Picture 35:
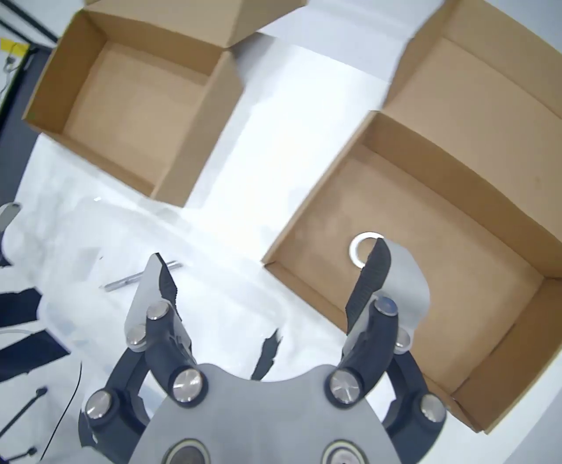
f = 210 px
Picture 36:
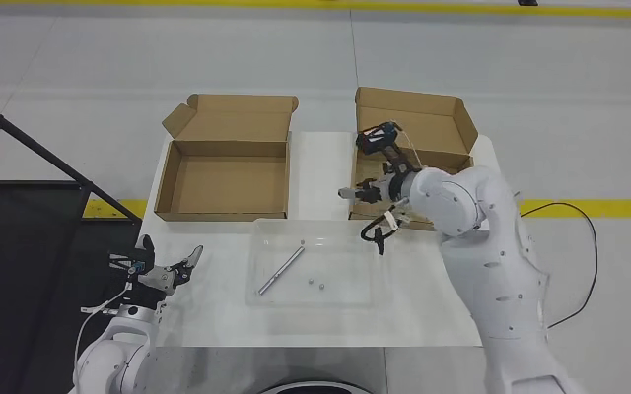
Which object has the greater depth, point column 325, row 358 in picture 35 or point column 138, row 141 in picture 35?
point column 138, row 141 in picture 35

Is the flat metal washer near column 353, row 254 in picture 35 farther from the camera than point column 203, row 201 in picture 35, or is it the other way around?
point column 203, row 201 in picture 35

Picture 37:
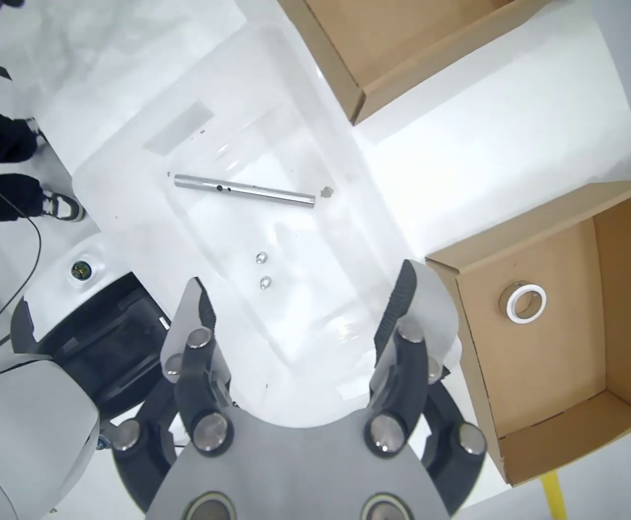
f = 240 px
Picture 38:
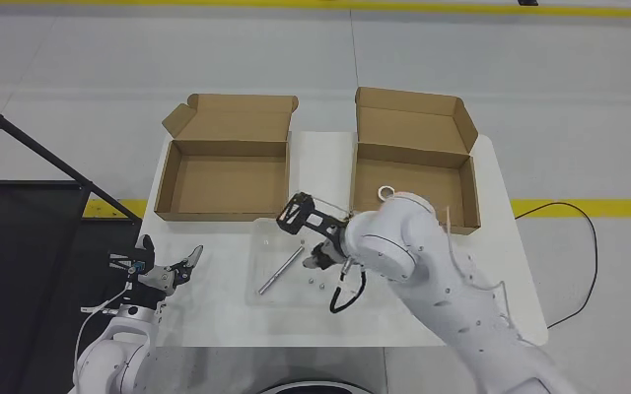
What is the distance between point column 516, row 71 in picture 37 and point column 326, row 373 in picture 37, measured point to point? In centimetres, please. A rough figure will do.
42

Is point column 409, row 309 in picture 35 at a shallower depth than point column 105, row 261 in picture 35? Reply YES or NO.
YES

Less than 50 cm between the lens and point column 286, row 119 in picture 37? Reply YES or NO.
YES

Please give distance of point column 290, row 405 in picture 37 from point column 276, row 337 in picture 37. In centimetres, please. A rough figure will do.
10

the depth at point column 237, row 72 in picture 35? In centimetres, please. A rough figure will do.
28

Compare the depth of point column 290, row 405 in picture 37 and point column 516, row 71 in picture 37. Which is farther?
point column 290, row 405 in picture 37

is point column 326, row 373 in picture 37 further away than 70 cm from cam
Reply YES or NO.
NO

